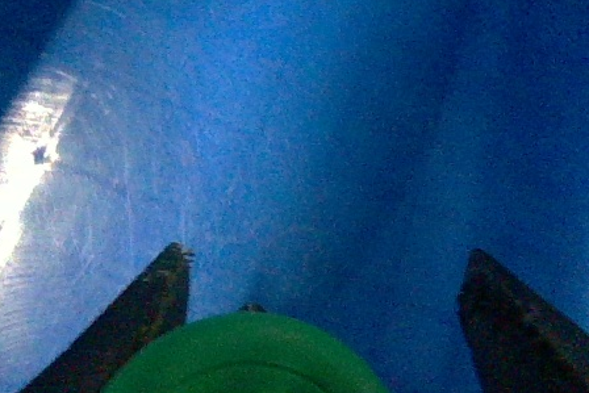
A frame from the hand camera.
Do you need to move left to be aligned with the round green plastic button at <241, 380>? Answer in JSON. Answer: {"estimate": true}
